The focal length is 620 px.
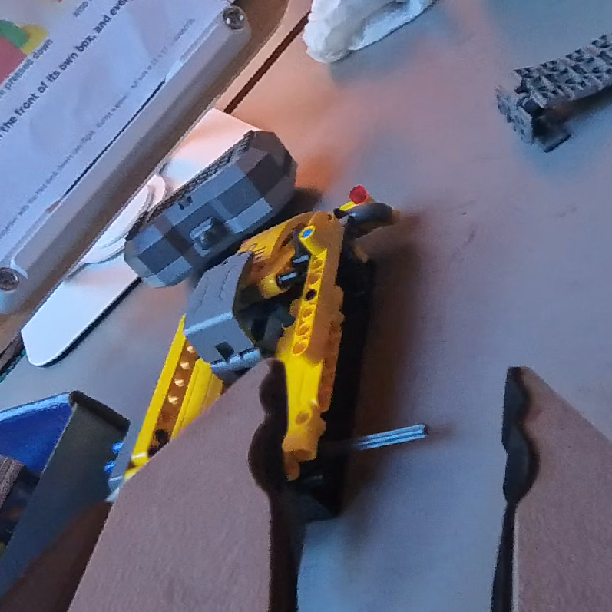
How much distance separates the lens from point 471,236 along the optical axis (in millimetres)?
259

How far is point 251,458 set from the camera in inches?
3.96

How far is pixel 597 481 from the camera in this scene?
3.41 inches

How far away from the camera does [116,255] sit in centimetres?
48.7

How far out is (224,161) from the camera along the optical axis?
36.9 cm

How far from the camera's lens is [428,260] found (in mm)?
268

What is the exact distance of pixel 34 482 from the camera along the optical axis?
8.92 inches
